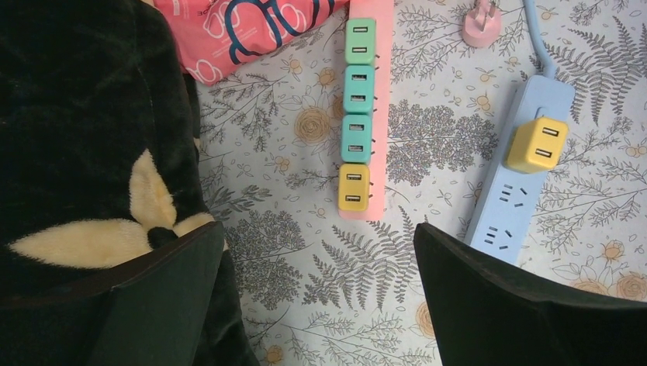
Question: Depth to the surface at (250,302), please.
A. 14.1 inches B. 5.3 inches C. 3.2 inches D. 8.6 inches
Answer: A

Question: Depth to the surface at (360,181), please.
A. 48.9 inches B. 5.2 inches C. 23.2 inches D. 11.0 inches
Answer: D

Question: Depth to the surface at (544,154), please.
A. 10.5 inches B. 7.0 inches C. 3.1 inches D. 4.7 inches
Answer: A

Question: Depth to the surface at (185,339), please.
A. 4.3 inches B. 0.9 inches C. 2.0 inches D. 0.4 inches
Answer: A

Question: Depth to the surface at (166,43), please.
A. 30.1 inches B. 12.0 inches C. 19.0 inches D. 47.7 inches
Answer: B

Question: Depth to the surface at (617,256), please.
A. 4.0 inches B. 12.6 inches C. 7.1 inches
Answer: B

